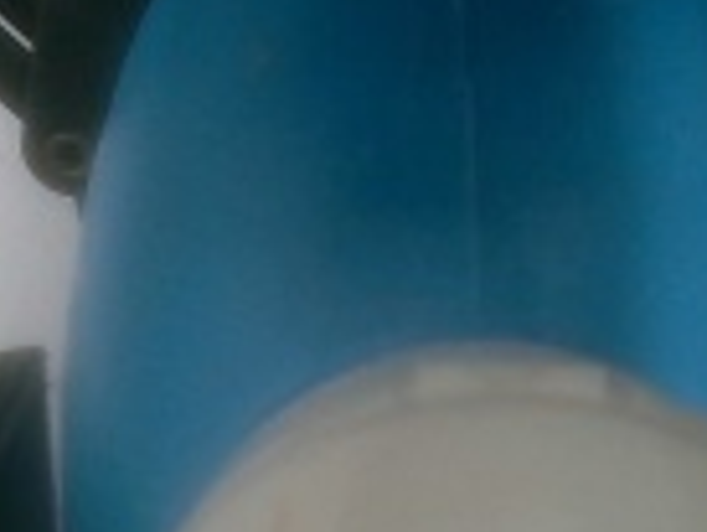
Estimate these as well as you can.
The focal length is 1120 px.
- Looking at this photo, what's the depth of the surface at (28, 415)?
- 97 millimeters
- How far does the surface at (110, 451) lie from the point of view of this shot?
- 78 millimeters
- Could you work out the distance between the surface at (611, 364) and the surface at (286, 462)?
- 19 millimeters
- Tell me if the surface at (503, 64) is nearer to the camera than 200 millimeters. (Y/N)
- Y
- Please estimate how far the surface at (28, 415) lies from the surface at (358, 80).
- 44 millimeters
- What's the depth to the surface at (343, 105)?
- 74 millimeters
